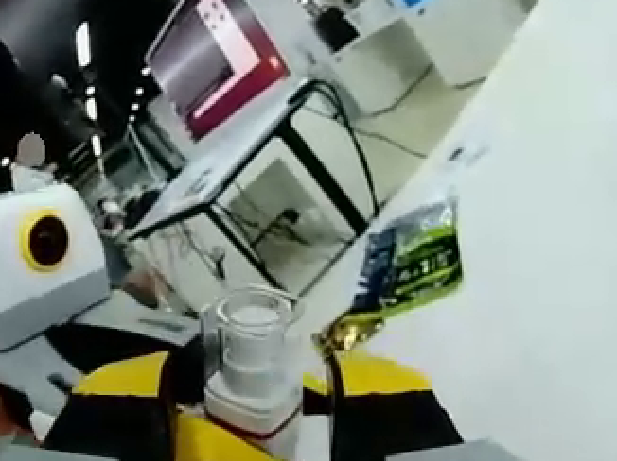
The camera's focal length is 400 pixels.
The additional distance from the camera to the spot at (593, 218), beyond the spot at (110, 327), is 8cm.
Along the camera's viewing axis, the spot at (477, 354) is 24cm out.
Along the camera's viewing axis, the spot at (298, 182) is 200cm out.
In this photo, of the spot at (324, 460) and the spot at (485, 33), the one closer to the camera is the spot at (324, 460).
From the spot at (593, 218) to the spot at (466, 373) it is 15cm.
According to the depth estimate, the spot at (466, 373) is 24cm from the camera.
